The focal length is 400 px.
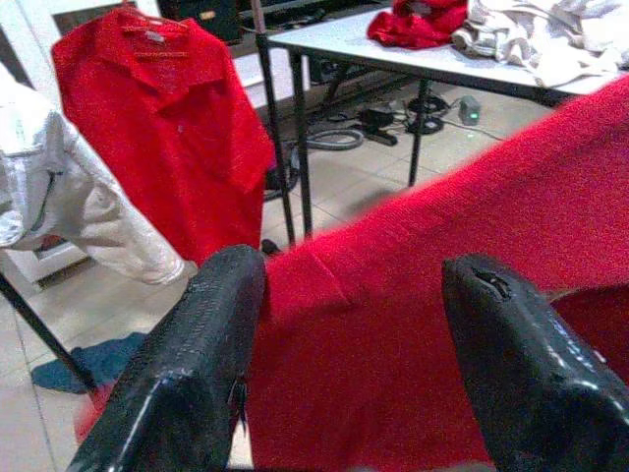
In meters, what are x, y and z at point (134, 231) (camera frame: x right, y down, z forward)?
(-0.348, -0.005, 0.761)

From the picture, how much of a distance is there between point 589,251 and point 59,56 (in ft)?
3.175

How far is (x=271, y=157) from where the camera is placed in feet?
2.900

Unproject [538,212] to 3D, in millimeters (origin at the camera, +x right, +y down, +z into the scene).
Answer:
(57, -6, 103)

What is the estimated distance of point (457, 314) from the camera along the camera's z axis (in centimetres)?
8.8

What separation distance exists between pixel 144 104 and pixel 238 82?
202 mm

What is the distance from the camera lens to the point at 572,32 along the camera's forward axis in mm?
656

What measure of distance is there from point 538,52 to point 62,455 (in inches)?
51.63

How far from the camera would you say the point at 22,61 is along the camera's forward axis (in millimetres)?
1106

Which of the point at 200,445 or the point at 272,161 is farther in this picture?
the point at 272,161

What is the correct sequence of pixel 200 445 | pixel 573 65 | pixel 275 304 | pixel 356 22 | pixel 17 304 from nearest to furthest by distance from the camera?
1. pixel 200 445
2. pixel 275 304
3. pixel 573 65
4. pixel 17 304
5. pixel 356 22

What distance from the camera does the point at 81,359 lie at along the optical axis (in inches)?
42.78

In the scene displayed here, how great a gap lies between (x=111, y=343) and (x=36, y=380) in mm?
212

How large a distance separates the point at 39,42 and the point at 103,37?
1.751 ft

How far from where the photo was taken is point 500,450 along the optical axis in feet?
0.225

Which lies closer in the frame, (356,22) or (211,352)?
(211,352)

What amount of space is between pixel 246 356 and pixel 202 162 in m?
0.872

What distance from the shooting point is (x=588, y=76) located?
0.621m

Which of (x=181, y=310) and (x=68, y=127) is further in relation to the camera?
(x=68, y=127)

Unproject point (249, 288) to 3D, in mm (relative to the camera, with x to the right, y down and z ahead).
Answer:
(-14, 11, 83)

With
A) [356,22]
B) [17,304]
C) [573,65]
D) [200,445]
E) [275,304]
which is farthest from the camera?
[356,22]

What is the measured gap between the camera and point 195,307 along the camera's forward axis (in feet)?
0.227

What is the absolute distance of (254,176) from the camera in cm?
86.5
